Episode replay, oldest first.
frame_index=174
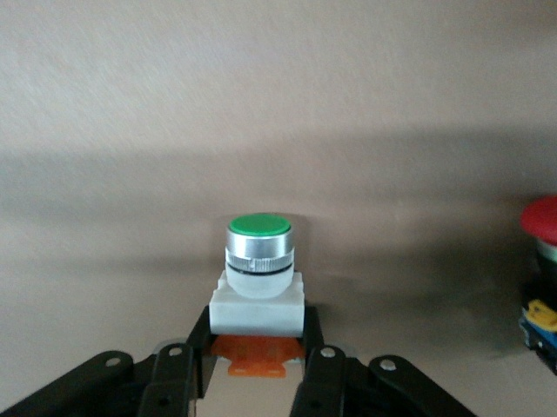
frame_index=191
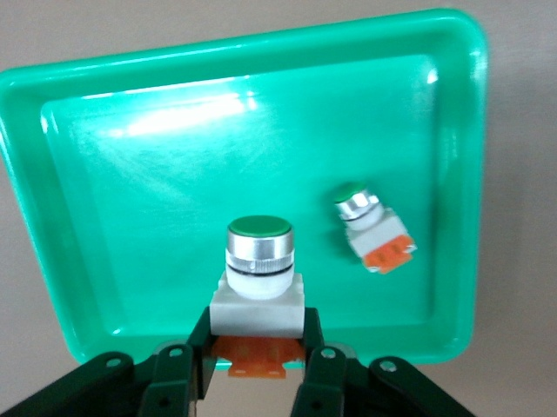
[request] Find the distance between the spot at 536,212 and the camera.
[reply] approximately 25.1 cm
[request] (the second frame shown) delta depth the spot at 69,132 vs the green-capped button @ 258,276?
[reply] approximately 13.2 cm
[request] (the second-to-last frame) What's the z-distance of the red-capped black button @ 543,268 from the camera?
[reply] approximately 14.3 cm
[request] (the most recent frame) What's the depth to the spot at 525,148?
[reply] approximately 23.8 cm
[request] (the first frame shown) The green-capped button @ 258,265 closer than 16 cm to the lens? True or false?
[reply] true
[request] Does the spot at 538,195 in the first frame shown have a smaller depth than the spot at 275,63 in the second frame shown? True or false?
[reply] true
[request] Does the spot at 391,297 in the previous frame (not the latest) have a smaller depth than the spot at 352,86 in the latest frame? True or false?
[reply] true
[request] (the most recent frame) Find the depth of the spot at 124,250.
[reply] approximately 28.6 cm
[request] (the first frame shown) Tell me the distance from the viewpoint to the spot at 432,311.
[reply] approximately 16.0 cm
